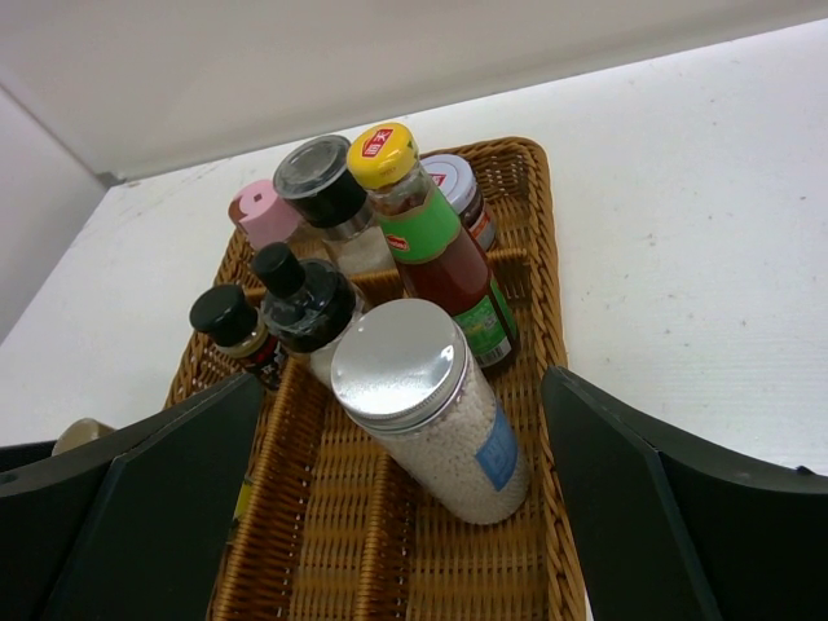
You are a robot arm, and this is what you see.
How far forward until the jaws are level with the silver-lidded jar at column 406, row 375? 3.1 cm
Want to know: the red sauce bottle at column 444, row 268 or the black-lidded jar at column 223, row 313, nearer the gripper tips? the red sauce bottle
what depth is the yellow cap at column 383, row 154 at 22.7 cm
